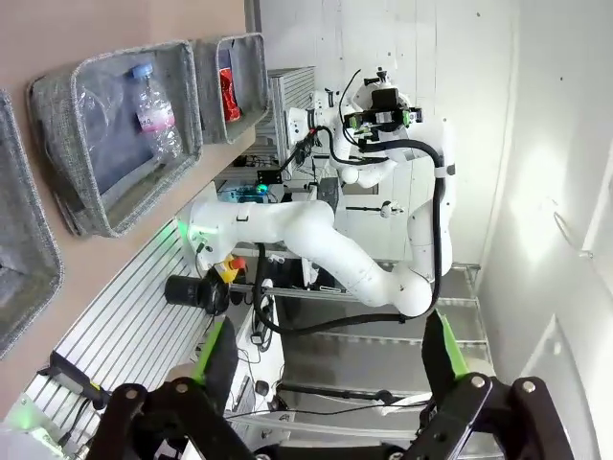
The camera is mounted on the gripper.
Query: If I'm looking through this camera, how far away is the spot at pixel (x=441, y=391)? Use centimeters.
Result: 10.5 centimeters
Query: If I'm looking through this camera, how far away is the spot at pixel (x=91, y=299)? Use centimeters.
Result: 42.5 centimeters
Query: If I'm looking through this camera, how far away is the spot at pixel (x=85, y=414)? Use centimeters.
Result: 51.2 centimeters
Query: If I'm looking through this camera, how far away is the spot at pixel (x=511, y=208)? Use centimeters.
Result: 295.9 centimeters
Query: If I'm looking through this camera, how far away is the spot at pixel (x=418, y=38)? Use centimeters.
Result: 283.8 centimeters
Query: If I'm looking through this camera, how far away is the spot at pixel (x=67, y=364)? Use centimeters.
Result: 47.9 centimeters
